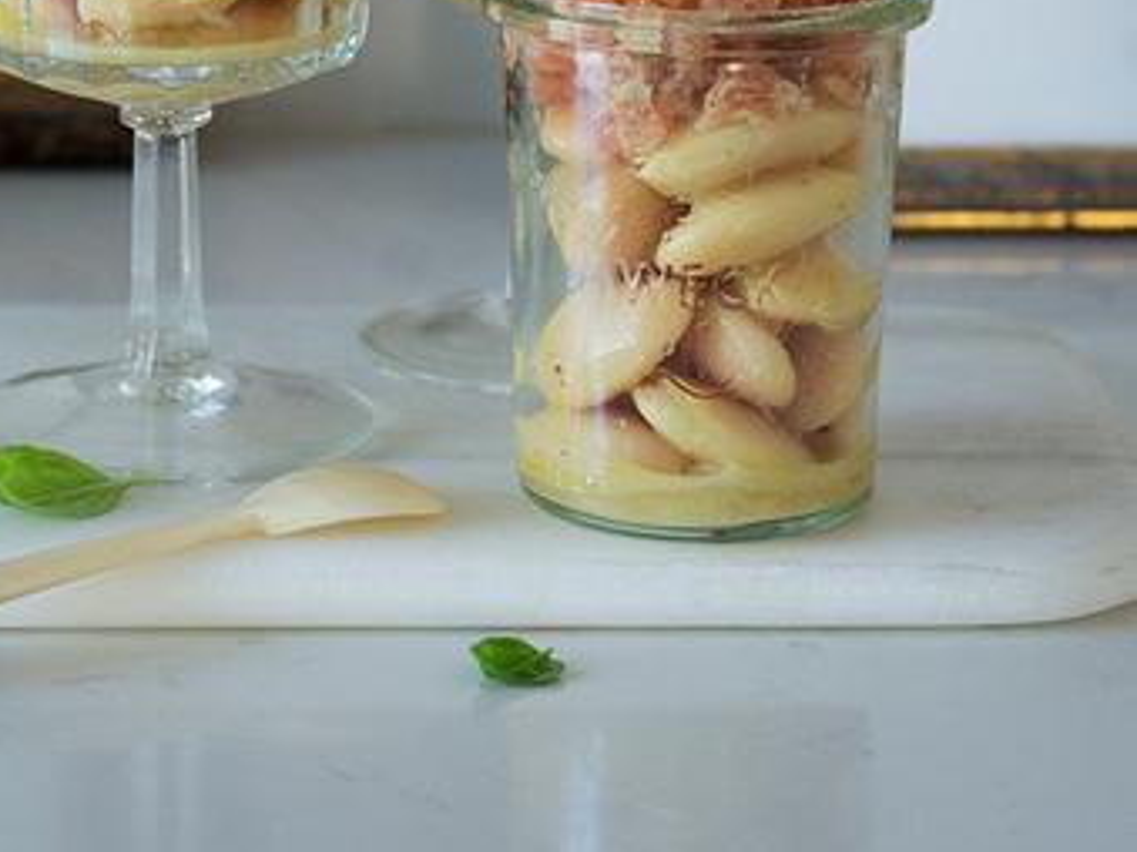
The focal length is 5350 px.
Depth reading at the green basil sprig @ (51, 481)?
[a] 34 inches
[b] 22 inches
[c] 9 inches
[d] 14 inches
a
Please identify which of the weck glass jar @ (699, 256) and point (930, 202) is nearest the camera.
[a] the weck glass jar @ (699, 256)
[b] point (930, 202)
a
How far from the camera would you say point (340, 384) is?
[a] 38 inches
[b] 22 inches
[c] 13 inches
a
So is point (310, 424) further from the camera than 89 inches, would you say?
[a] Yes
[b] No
b
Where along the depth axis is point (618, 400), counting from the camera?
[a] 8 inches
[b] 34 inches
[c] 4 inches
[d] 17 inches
b
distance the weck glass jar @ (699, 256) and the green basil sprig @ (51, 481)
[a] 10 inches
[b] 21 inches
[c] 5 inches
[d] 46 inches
c
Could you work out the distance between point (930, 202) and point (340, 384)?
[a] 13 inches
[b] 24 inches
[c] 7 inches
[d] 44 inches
c
